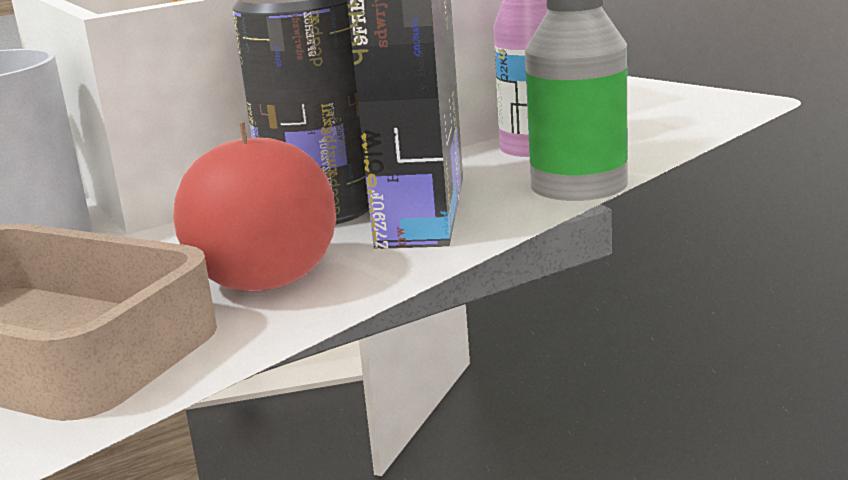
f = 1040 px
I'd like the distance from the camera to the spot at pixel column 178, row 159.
58 cm
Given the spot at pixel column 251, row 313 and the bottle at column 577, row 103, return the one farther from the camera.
the bottle at column 577, row 103
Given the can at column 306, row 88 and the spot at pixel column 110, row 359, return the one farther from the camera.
the can at column 306, row 88
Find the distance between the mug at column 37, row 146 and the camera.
54 cm
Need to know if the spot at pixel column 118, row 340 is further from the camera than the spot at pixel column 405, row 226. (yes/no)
no
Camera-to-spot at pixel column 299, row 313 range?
47 cm
